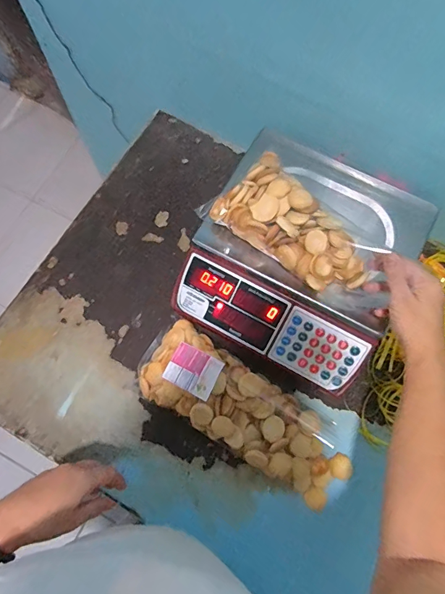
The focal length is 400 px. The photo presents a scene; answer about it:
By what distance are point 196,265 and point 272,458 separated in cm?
29.1

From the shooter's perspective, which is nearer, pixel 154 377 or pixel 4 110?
pixel 154 377

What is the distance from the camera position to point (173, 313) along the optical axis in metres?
0.634

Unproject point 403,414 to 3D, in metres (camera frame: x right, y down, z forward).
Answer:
(0.185, 0.121, 0.412)

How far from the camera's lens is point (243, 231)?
0.531m

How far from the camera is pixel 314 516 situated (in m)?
0.530

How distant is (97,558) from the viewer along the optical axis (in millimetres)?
298

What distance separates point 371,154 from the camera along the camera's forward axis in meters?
0.929

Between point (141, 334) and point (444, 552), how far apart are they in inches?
18.31

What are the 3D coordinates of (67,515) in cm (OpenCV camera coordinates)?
(-16.3, 22.9, 42.2)

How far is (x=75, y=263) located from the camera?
67.8cm

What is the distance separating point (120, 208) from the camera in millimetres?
707

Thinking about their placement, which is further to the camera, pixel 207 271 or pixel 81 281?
pixel 81 281

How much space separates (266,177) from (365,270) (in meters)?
0.181

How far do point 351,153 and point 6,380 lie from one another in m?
0.858

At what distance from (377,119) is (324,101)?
0.127 metres

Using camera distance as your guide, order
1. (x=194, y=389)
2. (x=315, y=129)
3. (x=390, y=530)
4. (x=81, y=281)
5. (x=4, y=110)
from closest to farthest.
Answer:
(x=390, y=530) → (x=194, y=389) → (x=81, y=281) → (x=315, y=129) → (x=4, y=110)

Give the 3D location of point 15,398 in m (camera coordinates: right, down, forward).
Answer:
(-0.312, 0.154, 0.607)

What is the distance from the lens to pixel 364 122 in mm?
912

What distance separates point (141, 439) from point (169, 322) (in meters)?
0.177

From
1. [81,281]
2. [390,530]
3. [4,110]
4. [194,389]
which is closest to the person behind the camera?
[390,530]

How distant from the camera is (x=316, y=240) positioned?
504mm

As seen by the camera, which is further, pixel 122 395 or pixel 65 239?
pixel 65 239
